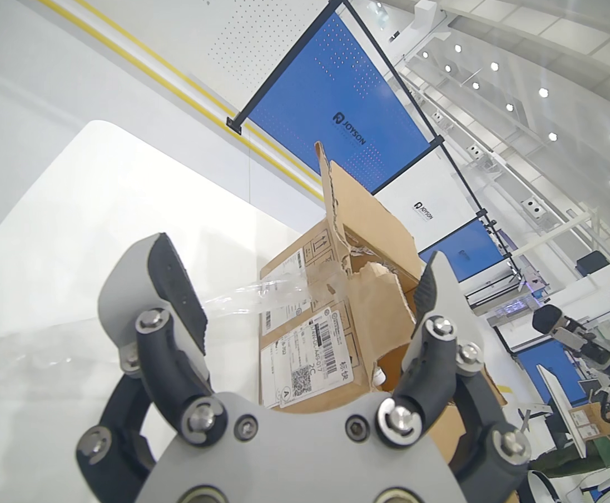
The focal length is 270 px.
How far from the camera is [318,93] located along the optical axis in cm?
194.7

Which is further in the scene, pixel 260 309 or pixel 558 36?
pixel 558 36

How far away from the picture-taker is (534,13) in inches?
184.92

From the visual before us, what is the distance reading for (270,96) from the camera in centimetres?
192.6

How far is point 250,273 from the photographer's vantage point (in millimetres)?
443

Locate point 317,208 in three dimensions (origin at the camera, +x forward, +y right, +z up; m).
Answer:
(2.328, 0.111, 0.381)

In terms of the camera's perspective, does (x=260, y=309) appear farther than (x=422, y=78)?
No

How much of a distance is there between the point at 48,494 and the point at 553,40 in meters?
7.812

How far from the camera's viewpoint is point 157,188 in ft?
1.281

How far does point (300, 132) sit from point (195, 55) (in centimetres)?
91.5

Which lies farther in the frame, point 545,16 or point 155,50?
point 545,16

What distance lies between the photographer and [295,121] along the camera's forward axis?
6.866ft

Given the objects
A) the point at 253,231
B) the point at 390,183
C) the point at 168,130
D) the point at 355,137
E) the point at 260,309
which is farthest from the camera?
the point at 390,183

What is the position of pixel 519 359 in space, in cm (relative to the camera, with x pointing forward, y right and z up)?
(474.2, 389.9, -199.0)

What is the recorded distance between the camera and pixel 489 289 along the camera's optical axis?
4.480m

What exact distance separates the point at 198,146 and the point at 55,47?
0.795 m

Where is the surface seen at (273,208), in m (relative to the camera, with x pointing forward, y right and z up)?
(1.841, -0.217, 0.302)

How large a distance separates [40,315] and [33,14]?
1.896 metres

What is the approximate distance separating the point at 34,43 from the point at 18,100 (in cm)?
43.1

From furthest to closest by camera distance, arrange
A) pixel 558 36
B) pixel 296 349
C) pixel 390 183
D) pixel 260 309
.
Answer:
pixel 558 36, pixel 390 183, pixel 260 309, pixel 296 349

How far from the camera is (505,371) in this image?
390.5 cm

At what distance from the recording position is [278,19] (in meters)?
1.555

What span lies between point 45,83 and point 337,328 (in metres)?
1.566
